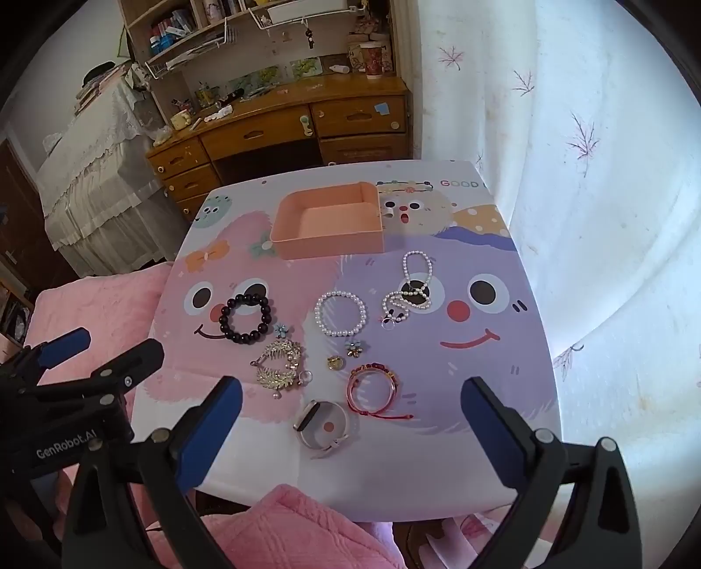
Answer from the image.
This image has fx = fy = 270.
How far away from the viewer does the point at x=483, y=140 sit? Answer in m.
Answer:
0.418 metres.
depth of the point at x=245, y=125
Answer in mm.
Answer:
817 millimetres.
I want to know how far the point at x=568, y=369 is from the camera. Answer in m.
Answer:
0.244 metres.
